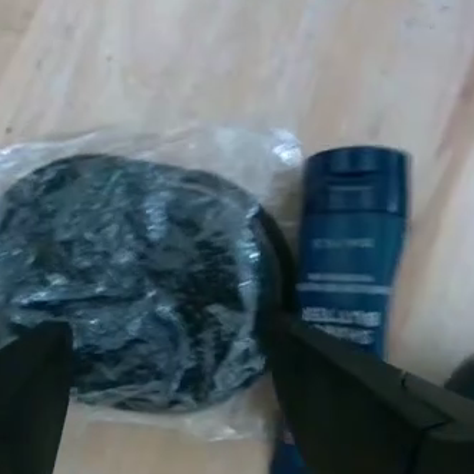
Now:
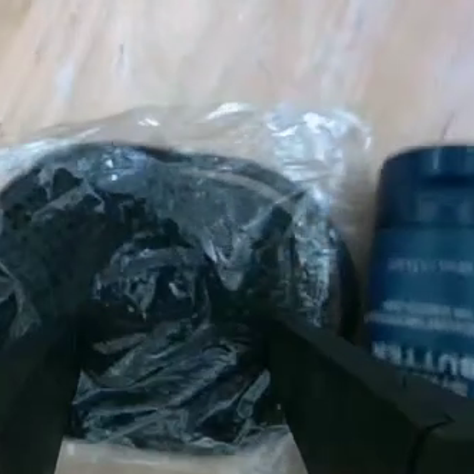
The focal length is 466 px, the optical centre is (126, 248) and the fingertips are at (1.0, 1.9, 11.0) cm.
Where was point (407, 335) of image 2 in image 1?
[327, 299]
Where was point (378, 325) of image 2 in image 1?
[306, 293]
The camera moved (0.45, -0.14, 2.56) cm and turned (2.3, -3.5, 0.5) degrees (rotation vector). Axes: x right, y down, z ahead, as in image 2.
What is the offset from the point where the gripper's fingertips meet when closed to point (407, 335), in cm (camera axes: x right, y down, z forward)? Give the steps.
Match in image 1: (327, 299)
Lens distortion: small
With the camera's turn undone = (327, 299) rotated by (-2.3, 3.5, -0.5) degrees = (363, 318)
Parallax in x = 363 - 407 = -44 px
Pixels from centre = 363 - 126 = 237 px
Depth = (focal length * move right - pixels from centre * move ahead) / parallax = (466 * 0.45 - 237 * 2.56) / (-44) = (209.7 - 606.72) / (-44) = -397.02 / (-44) = 9.0 cm
Right of the camera = (x - centre x) * depth / focal length = (407 - 126) * 9.0 / 466 = 5.4 cm
Down from the camera = (y - centre y) * depth / focal length = (335 - 248) * 9.0 / 466 = 1.7 cm
Offset = (right, down, depth) - fingertips = (5.4, 1.7, 9.0) - (1.0, 1.9, 11.0) = (4.4, -0.2, -2.0) cm
Is that point where the fingertips would close? maybe
